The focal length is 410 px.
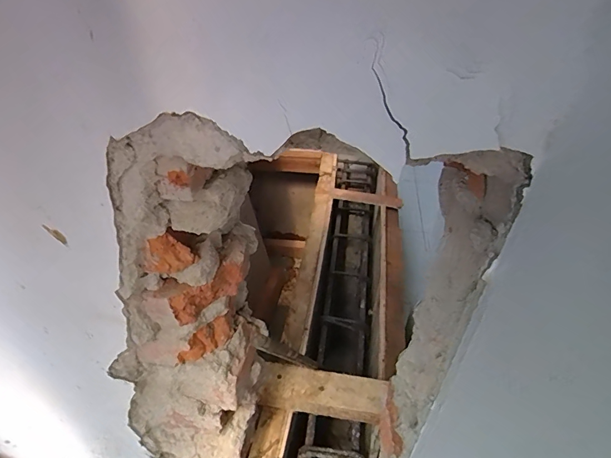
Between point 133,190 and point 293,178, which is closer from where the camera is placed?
point 133,190

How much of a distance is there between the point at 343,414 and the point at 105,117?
1.789 feet

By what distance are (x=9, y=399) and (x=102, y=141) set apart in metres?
0.404

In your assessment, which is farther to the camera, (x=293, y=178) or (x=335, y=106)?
(x=293, y=178)

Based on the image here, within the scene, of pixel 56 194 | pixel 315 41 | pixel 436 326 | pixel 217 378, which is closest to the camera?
pixel 315 41

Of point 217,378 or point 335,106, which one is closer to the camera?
point 335,106

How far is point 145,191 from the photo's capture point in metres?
0.267

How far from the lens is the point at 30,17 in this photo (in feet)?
0.638

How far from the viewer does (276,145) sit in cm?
21.0

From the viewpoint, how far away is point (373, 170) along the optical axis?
132.6cm

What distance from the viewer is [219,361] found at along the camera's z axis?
41.3cm

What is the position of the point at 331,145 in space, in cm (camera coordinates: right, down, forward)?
(1.6, -5.0, 24.9)

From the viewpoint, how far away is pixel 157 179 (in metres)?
0.270

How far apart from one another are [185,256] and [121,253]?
5.2cm

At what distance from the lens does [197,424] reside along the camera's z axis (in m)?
0.468

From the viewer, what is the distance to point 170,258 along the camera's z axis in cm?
32.1

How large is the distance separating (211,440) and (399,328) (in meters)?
0.411

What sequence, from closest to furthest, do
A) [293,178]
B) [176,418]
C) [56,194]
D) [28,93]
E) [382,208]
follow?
[28,93], [56,194], [176,418], [382,208], [293,178]

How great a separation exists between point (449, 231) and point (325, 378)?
1.221ft

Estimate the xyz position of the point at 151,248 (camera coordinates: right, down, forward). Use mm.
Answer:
(-115, 14, 309)

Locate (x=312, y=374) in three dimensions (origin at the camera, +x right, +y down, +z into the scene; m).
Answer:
(0.011, 0.228, 0.647)

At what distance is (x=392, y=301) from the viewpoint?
2.691ft

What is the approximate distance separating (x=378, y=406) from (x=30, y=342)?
45.4cm
